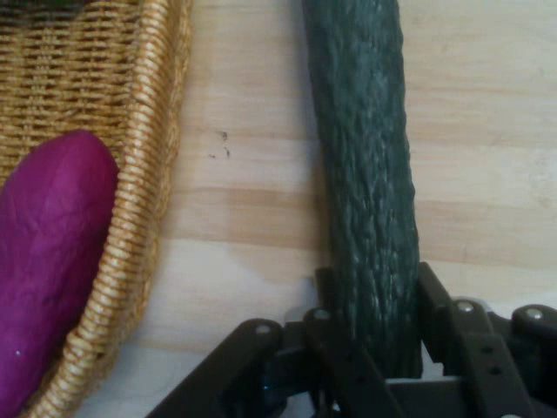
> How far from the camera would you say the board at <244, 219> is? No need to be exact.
0.23m.
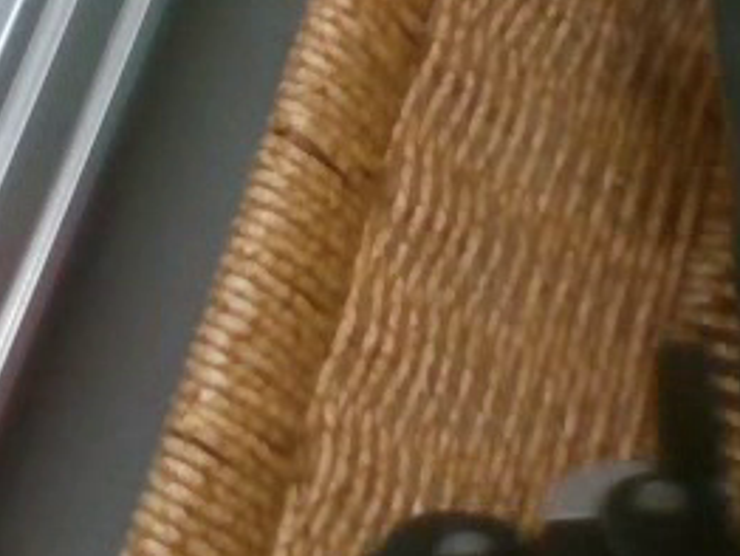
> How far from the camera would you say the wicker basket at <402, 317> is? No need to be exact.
0.28m.
